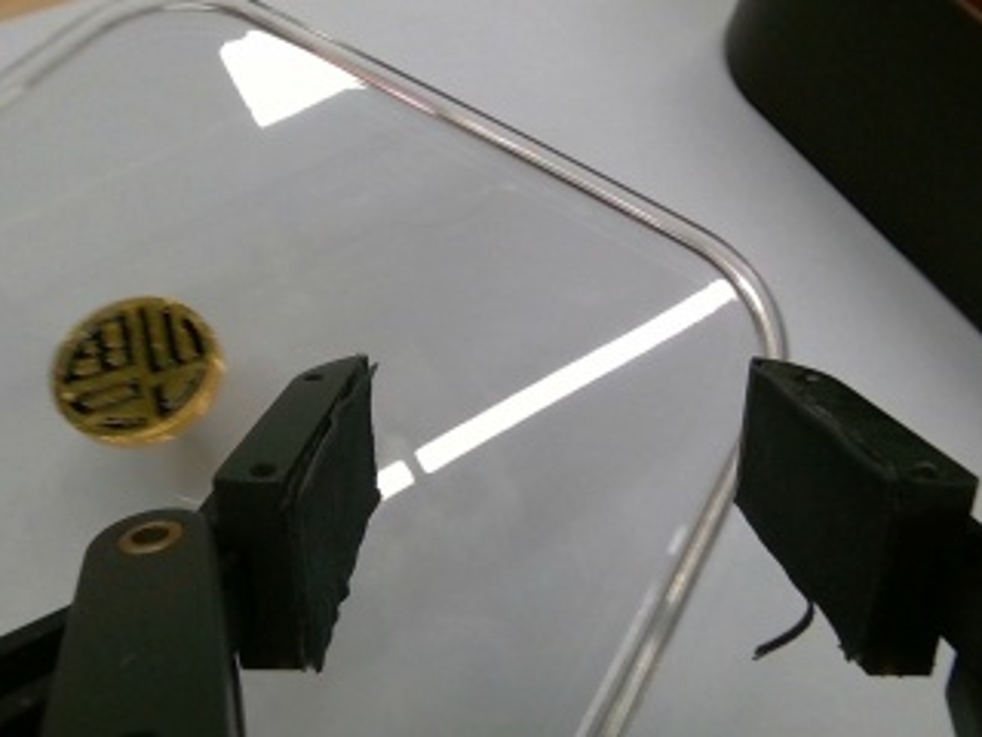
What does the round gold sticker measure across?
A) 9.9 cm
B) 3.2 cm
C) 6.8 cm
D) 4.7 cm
B
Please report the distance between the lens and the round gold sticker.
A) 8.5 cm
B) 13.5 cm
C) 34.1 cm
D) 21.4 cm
B
